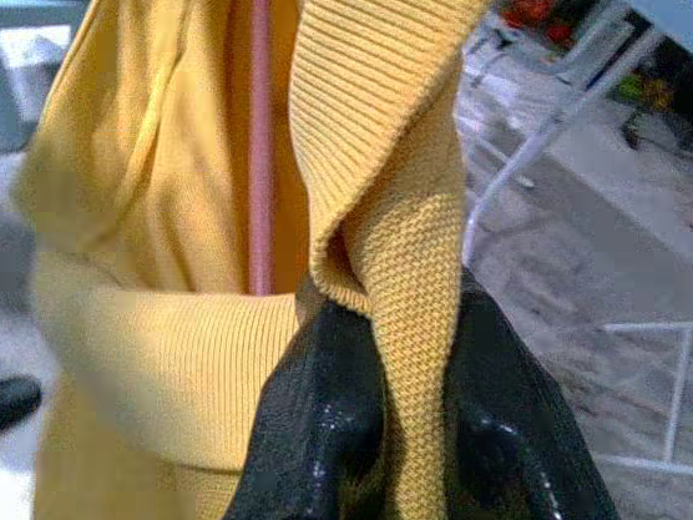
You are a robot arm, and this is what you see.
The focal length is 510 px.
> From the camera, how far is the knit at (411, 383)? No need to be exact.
62 mm
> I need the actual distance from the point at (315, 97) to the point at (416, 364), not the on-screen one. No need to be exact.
39 mm
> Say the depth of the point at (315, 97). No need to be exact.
71 mm
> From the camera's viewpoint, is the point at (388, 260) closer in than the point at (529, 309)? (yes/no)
Yes
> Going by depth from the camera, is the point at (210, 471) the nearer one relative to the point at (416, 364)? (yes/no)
No
